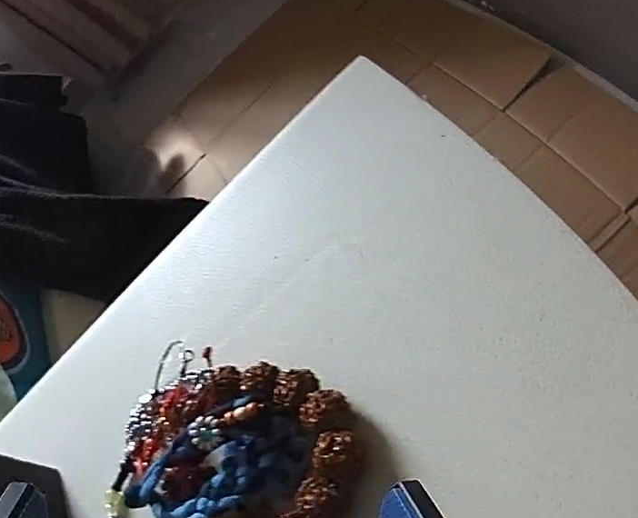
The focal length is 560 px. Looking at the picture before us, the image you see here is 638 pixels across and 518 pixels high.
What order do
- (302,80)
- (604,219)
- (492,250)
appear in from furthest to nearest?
1. (302,80)
2. (604,219)
3. (492,250)

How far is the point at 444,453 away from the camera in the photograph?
184 millimetres

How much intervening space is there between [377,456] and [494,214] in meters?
0.10

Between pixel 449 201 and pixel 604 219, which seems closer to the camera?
pixel 449 201

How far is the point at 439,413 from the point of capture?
0.19 m

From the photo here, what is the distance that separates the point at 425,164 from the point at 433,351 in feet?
0.27

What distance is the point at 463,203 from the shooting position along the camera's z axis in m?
0.22

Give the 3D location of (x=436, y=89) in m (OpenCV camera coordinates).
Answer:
(0.193, -0.270, 0.852)

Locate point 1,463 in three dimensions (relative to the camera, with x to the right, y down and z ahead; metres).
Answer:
(-0.172, 0.110, 0.255)

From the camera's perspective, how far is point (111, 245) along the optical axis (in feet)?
2.65

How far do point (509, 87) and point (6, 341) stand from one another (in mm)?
770

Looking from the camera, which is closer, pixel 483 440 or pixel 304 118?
pixel 483 440

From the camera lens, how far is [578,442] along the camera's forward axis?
16.0cm

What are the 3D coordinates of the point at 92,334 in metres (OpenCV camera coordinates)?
(-0.140, 0.046, 0.325)

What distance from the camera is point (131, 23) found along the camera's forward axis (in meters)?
1.38

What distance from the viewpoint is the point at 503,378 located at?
0.18 m

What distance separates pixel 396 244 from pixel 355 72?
4.34 inches

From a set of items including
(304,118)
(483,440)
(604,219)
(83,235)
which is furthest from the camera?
(83,235)

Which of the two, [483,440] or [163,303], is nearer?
[483,440]

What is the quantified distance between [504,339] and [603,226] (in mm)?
520

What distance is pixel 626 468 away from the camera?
148 millimetres

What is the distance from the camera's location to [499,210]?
211 millimetres

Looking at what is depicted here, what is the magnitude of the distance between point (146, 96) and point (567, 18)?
105.5cm
